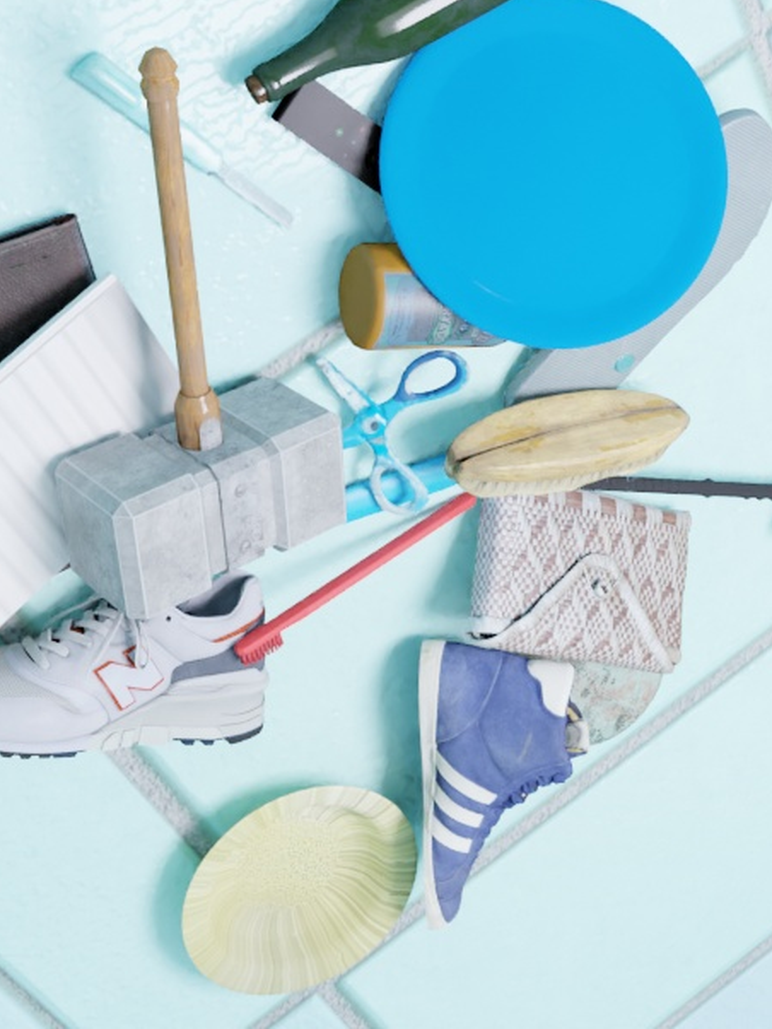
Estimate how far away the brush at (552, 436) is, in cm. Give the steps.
Edge pixels: (446, 466), (688, 417)
True size across the view ≈ 16.8 cm
Size in the image = sqrt((688 - 446)^2 + (466 - 417)^2) = 247 px
Focal length ≈ 1570 px
Distance from the camera = focal length * true size / size in the image = 1570 * 16.8 / 247 = 106.8 cm
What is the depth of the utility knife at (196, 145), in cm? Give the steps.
Edge pixels: (77, 58), (293, 217)
True size across the view ≈ 15.8 cm
Size in the image = sqrt((293 - 77)^2 + (217 - 58)^2) = 268 px
Distance from the camera = focal length * true size / size in the image = 1570 * 15.8 / 268 = 92.6 cm
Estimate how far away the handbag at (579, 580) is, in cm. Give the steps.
Edge pixels: (472, 580), (685, 580)
True size across the view ≈ 15.4 cm
Size in the image = 685 - 472 = 213 px
Distance from the camera = focal length * true size / size in the image = 1570 * 15.4 / 213 = 113.5 cm
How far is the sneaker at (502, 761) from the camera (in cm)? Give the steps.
Edge pixels: (437, 638), (437, 927)
True size across the view ≈ 21.3 cm
Size in the image = 927 - 638 = 289 px
Distance from the camera = focal length * true size / size in the image = 1570 * 21.3 / 289 = 115.7 cm
